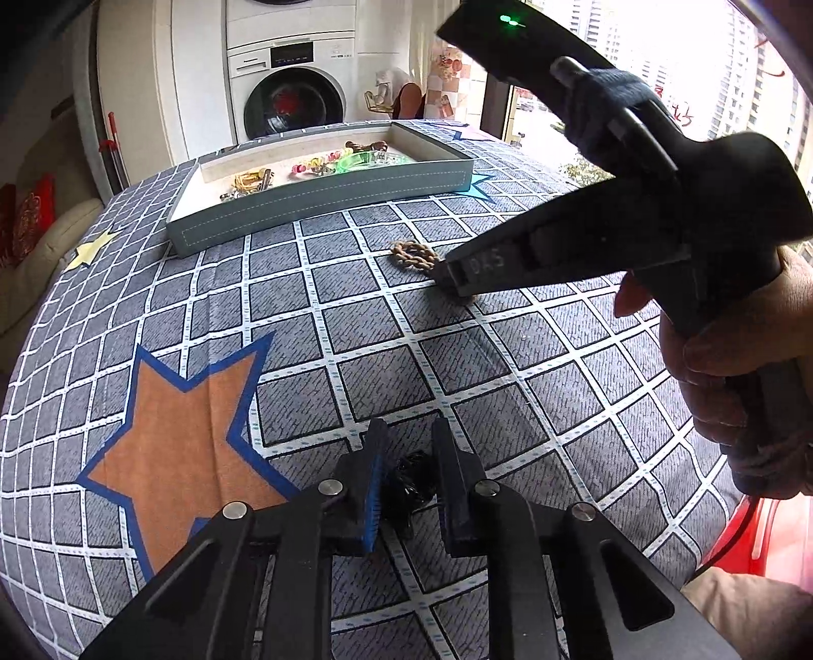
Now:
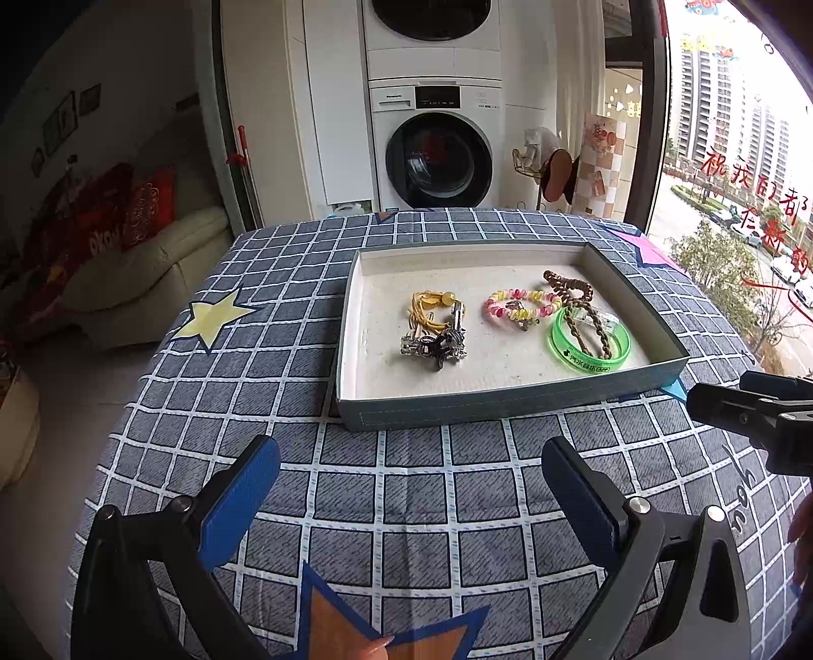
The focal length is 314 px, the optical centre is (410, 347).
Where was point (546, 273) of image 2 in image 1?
[348, 143]
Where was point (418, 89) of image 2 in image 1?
[273, 50]
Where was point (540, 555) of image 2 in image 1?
[321, 288]
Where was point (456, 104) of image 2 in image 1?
[309, 59]
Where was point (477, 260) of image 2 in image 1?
[294, 151]
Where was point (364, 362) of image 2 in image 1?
hidden
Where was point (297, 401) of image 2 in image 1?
[148, 258]
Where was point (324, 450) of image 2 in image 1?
[161, 273]
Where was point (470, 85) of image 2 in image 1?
[324, 39]
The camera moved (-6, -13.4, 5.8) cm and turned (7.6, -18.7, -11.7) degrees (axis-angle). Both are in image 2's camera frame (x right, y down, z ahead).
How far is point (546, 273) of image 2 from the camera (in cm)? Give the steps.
In image 1: (348, 143)
Lens distortion: too large to triangulate
Depth ≈ 30.6 cm
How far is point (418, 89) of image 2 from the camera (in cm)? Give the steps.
In image 1: (273, 50)
Lens distortion: too large to triangulate
Depth ≈ 101.5 cm
